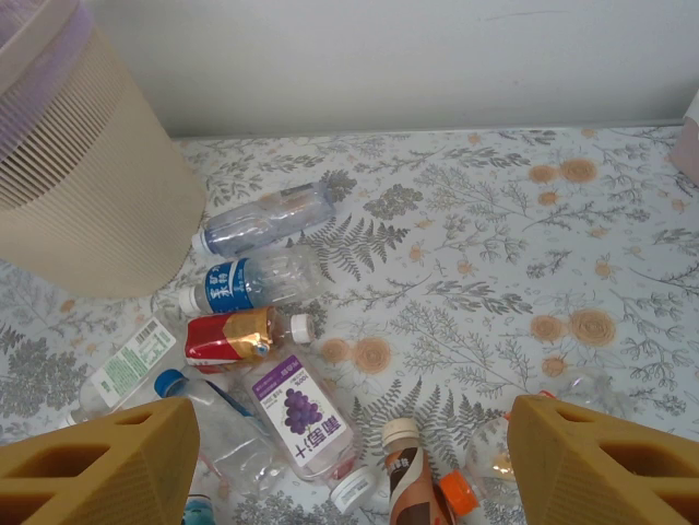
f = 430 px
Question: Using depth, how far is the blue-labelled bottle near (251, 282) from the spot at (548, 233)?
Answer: 33.1 cm

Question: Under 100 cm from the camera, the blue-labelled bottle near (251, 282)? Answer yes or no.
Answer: Yes

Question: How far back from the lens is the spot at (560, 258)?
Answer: 45.6 cm

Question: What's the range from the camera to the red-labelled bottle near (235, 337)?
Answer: 43.3 cm

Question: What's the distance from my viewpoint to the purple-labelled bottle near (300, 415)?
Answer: 39.1 cm

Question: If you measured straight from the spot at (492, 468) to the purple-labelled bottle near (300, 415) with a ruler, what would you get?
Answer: 17.3 cm

